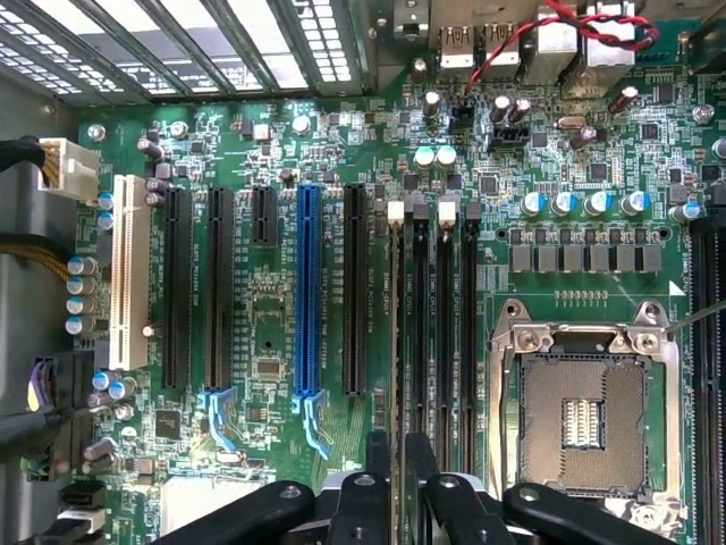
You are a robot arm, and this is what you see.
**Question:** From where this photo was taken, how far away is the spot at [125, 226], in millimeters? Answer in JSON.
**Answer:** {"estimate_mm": 196}

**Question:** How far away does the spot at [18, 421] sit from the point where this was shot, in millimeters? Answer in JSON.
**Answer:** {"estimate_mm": 147}

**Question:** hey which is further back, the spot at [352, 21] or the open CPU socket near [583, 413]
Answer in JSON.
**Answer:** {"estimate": "open CPU socket near [583, 413]"}

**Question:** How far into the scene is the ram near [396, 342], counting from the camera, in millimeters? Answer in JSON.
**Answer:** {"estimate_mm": 188}

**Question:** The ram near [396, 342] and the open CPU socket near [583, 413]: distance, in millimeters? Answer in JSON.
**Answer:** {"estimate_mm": 84}

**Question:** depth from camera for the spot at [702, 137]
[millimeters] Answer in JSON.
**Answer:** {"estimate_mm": 185}

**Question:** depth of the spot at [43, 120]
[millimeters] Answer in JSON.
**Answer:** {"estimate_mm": 203}

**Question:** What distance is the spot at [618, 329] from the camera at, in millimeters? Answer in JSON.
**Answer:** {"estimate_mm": 184}

